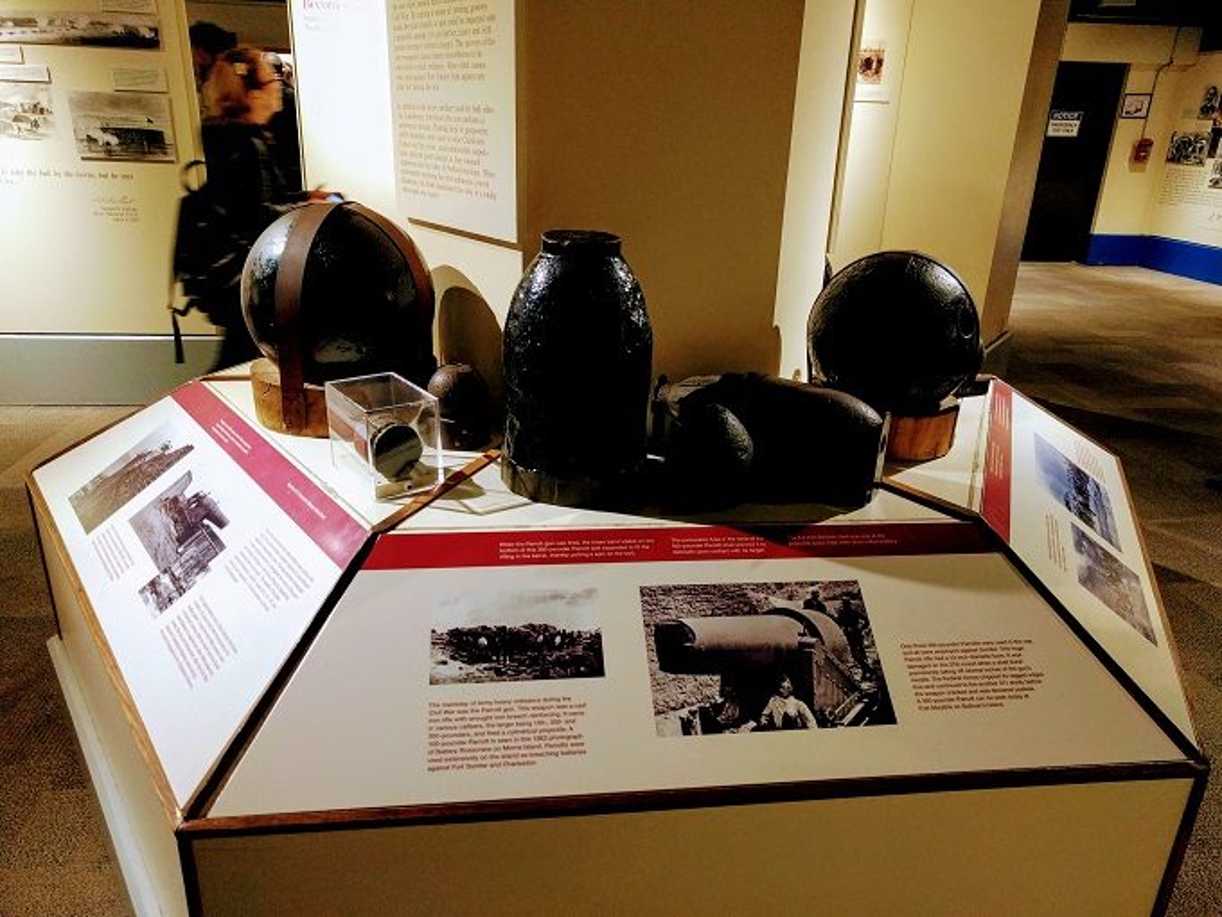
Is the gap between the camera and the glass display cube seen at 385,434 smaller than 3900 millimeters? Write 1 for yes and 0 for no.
1
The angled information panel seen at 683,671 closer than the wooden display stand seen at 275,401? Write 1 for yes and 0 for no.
1
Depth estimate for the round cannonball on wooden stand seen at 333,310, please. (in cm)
210.6 centimeters
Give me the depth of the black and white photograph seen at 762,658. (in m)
1.711 meters
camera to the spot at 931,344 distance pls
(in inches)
82.9 inches
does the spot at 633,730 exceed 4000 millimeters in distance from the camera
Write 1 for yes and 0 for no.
0
